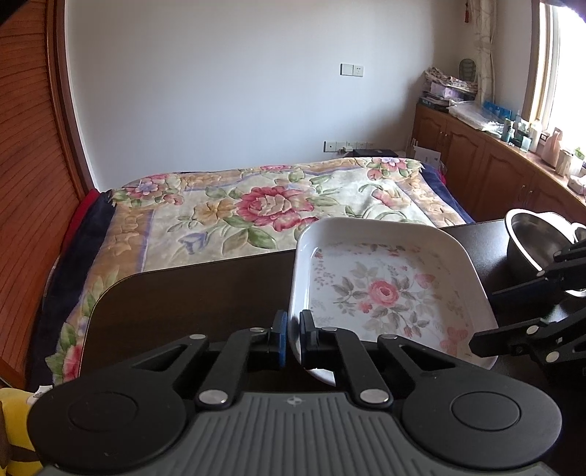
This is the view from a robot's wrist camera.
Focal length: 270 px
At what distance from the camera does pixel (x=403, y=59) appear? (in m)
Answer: 1.433 m.
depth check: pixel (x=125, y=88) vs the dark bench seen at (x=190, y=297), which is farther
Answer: Pixel (x=125, y=88).
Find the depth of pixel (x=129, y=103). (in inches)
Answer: 53.2 in.
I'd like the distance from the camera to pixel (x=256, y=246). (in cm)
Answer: 72.4 cm.
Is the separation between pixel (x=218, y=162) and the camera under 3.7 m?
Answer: Yes.
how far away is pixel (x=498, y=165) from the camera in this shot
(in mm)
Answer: 1129 mm.
